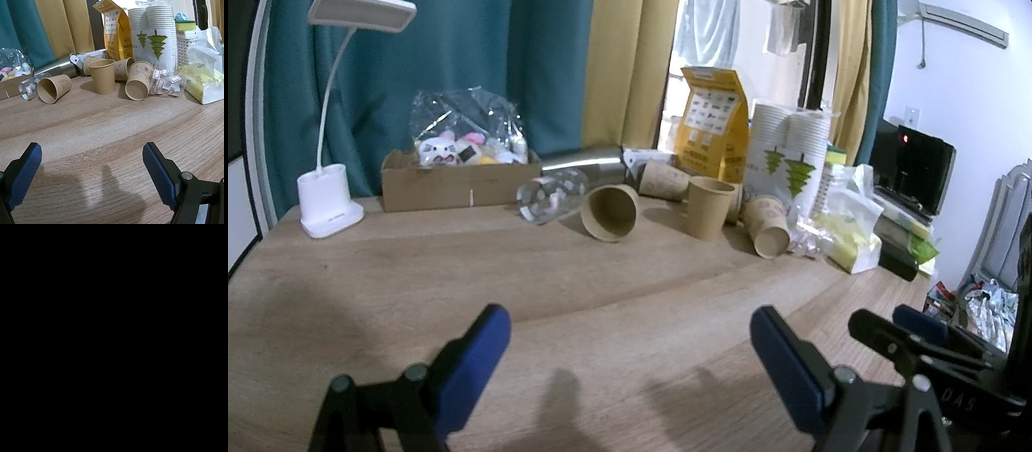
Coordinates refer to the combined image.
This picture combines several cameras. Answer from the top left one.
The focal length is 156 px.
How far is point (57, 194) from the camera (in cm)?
17.0
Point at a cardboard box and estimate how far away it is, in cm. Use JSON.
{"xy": [4, 90], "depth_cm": 50.0}
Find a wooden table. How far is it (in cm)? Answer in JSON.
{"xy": [94, 128], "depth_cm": 28.6}
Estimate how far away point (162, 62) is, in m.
0.35
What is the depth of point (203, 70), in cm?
27.5
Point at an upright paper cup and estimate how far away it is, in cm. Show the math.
Pixel: (102, 76)
Endpoints: (91, 76), (114, 76)
Span in pixels = 114 − 91 = 23 px
True span ≈ 5.8 cm
Distance from the camera = focal length × true span / span in pixels = 156 × 5.8 / 23 = 39.3 cm
